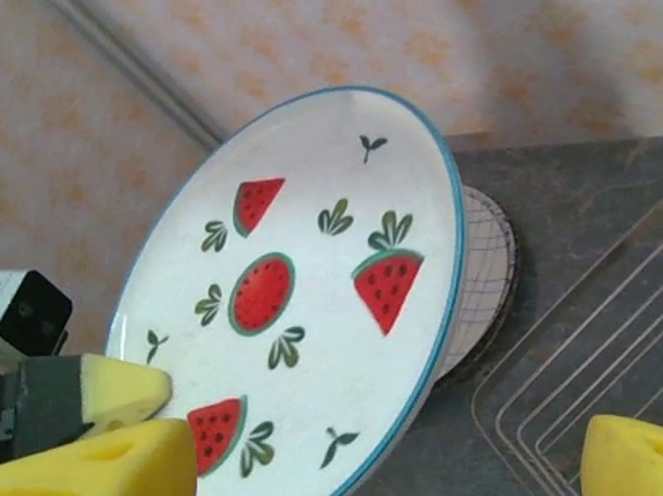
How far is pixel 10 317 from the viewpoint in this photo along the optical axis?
34.1 cm

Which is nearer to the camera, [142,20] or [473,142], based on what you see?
[473,142]

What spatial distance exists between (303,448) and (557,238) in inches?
17.96

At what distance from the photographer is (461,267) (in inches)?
8.37

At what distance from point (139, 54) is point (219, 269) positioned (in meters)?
0.65

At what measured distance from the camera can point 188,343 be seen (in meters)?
0.31

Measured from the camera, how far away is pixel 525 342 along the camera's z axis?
22.77 inches

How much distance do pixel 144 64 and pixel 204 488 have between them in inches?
29.27

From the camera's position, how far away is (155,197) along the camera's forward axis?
0.94 meters

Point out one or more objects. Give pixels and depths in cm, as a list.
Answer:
- plaid plate (489,259): 61.7 cm

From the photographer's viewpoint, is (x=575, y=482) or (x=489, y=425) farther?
(x=489, y=425)

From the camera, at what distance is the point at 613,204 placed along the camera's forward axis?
60.2cm

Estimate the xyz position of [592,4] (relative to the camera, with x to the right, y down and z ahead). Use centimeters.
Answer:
(22.6, -21.2, 52.2)

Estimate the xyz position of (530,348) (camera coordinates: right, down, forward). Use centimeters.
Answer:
(18.1, 9.2, 57.2)

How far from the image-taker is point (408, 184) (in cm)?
24.9

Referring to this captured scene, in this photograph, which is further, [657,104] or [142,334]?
[657,104]

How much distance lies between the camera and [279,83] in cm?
81.7

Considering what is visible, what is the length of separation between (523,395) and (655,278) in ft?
0.51
